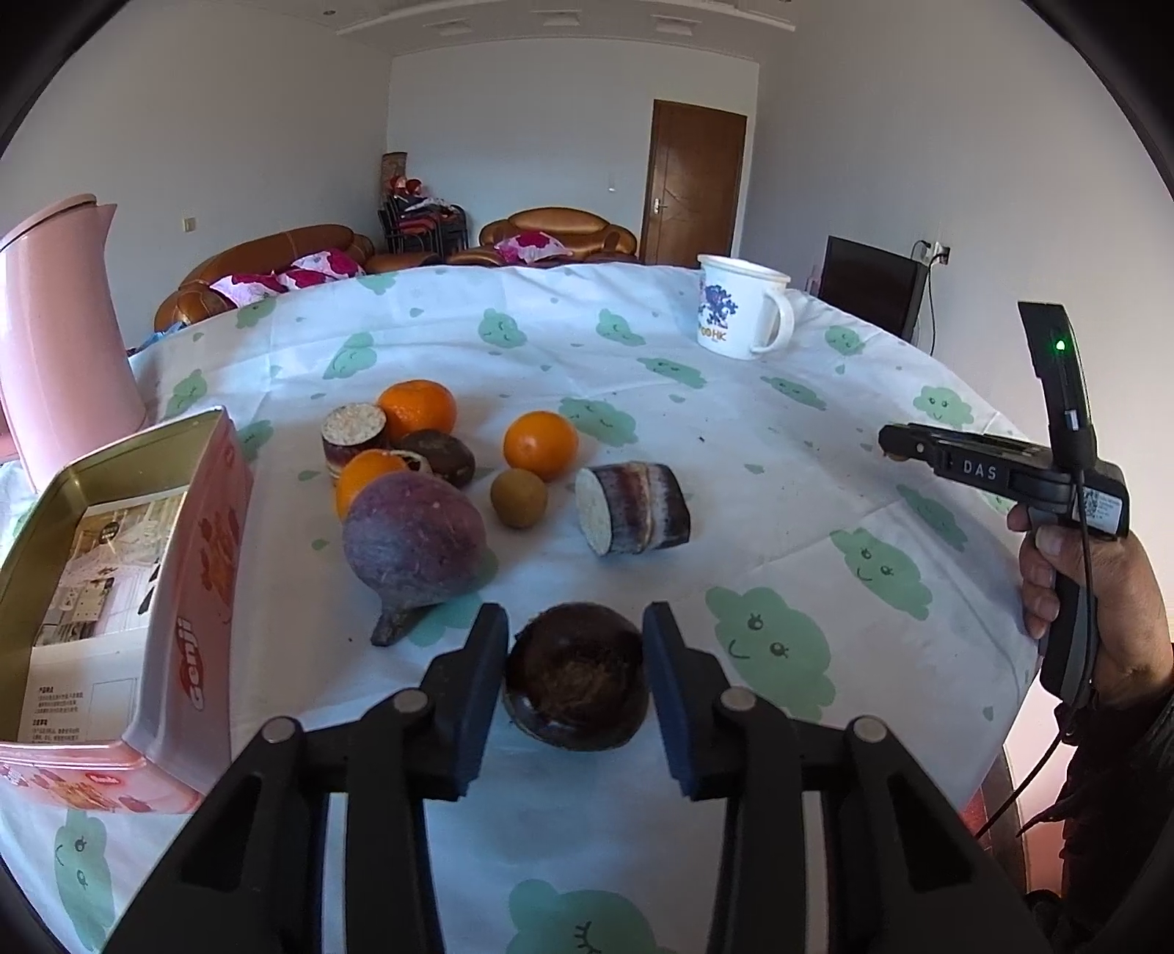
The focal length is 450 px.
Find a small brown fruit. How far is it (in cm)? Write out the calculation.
Position in the image: (519, 498)
Opposite edges: (508, 528), (527, 470)
Apparent span = sqrt((527 - 508)^2 + (528 - 470)^2) = 61 px
Physical span ≈ 2.7 cm
Distance from the camera = focal length * physical span / apparent span = 450 * 2.7 / 61 = 19.9 cm
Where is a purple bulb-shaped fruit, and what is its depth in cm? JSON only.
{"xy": [414, 540], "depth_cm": 13.4}
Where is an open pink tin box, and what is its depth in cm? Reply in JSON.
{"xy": [197, 588], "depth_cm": 12.0}
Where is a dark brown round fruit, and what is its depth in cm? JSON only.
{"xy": [576, 682], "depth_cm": 10.5}
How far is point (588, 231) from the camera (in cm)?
329.6
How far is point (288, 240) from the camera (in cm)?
219.6
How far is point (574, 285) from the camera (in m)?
0.445
